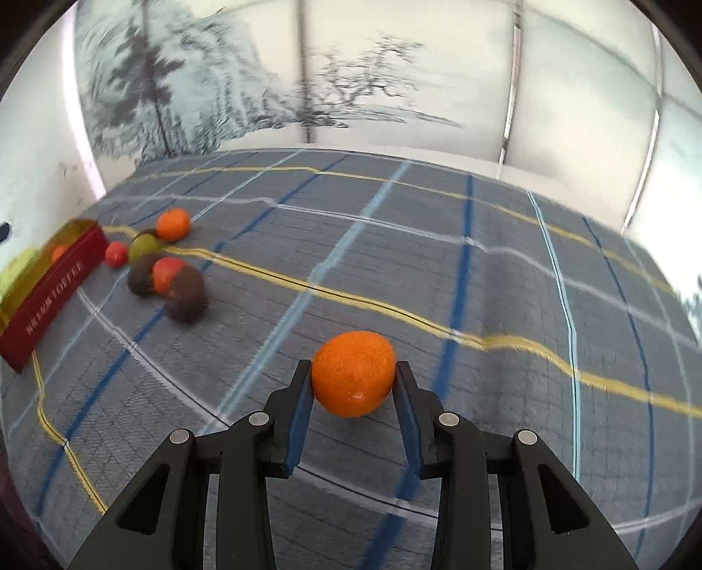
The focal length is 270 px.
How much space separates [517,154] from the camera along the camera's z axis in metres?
0.495

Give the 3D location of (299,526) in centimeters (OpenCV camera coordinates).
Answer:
(-2.5, 10.8, 9.1)

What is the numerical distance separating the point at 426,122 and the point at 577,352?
0.583 metres

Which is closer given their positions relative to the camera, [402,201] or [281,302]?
[281,302]

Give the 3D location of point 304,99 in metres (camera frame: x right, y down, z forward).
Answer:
(-0.118, -0.499, 0.541)

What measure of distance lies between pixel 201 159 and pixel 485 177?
1.995 ft

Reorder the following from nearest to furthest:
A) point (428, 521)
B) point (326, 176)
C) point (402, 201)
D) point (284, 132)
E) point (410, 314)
point (428, 521)
point (410, 314)
point (402, 201)
point (326, 176)
point (284, 132)

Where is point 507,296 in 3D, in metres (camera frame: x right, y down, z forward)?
(0.124, 0.000, 0.189)

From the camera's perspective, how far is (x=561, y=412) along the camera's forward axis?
0.120 m

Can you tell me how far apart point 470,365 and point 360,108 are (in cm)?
62.8

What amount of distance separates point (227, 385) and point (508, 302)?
20.6 cm

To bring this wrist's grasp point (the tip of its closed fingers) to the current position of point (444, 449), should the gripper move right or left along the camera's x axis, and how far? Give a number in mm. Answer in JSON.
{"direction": "right", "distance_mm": 26}

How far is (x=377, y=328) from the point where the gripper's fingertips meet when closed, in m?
0.049

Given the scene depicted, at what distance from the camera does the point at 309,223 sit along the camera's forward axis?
0.858ft

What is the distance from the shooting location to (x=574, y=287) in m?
0.195

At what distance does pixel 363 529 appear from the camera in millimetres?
91

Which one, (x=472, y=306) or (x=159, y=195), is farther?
(x=159, y=195)

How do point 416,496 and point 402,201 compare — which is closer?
point 416,496

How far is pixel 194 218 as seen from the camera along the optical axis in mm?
291

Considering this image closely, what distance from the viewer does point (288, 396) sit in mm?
91

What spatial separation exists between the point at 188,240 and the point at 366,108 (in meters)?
0.522

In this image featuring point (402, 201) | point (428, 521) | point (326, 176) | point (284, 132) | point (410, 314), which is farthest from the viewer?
point (284, 132)

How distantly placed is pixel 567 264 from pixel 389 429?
25.2cm

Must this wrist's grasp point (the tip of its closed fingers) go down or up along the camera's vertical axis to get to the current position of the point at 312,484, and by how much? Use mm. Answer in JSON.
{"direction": "down", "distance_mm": 54}

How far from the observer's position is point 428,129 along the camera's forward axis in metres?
0.529

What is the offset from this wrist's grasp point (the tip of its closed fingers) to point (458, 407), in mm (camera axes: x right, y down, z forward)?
(58, 25, 4)

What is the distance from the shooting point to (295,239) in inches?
9.57
